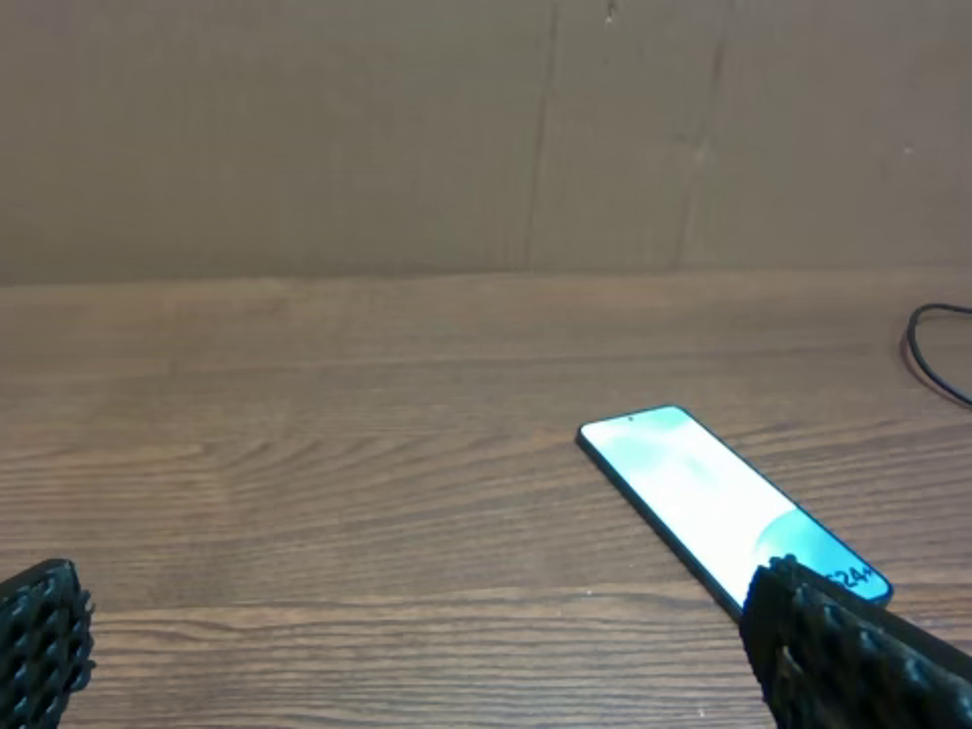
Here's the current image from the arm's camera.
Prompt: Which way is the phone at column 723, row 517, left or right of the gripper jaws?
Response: right

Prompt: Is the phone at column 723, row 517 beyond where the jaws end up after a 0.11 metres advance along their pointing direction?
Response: yes

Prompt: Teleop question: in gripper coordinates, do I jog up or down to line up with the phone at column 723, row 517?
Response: down

